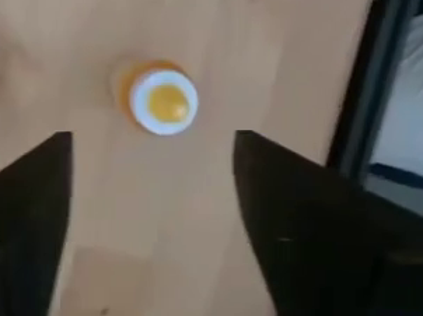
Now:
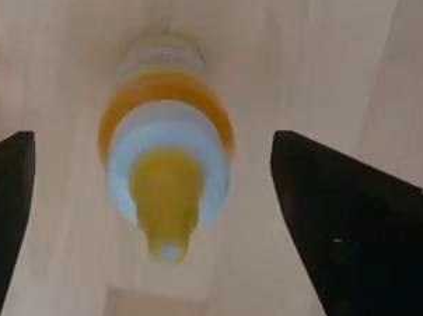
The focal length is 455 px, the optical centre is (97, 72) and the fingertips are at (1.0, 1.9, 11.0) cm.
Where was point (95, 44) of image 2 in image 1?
[94, 58]
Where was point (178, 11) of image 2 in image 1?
[151, 44]
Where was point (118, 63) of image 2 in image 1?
[110, 73]
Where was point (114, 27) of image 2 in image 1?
[108, 48]
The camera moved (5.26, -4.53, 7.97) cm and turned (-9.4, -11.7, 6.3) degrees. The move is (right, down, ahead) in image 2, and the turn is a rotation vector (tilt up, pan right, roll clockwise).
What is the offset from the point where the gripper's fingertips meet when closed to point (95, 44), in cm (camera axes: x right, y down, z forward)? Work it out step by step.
In image 1: (94, 58)
Lens distortion: small
With the camera's turn undone = (94, 58) rotated by (9.4, 11.7, -6.3) degrees = (183, -24)
Shift in x = 183 − 95 = 88 px
Pixels from centre = 183 − 97 = 86 px
Depth = (focal length × move right − pixels from centre × move ahead) / shift = (455 × 5.26 − 86 × 7.97) / 88 = (2393.3 − 685.42) / 88 = 1707.88 / 88 = 19.4 cm
Right of the camera = (x − centre x) × depth / focal length = (95 − 97) × 19.4 / 455 = -0.1 cm
Down from the camera = (y − centre y) × depth / focal length = (44 − 72) × 19.4 / 455 = -1.2 cm
Offset = (right, down, depth) − fingertips = (-0.1, -1.2, 19.4) − (1.0, 1.9, 11.0) = (-1.1, -3.1, 8.4) cm
Between the fingers? no
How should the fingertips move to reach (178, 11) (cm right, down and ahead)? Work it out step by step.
In image 1: (151, 44)
Lens distortion: small
With the camera's turn undone = (151, 44) rotated by (9.4, 11.7, -6.3) degrees = (244, -47)
Shift in x = 244 − 178 = 66 px
Pixels from centre = 244 − 97 = 147 px
Depth = (focal length × move right − pixels from centre × move ahead) / shift = (455 × 5.26 − 147 × 7.97) / 66 = (2393.3 − 1171.59) / 66 = 1221.71 / 66 = 18.5 cm
Right of the camera = (x − centre x) × depth / focal length = (178 − 97) × 18.5 / 455 = 3.3 cm
Down from the camera = (y − centre y) × depth / focal length = (11 − 72) × 18.5 / 455 = -2.5 cm
Offset = (right, down, depth) − fingertips = (3.3, -2.5, 18.5) − (1.0, 1.9, 11.0) = (2.3, -4.4, 7.5) cm
Between the fingers? no
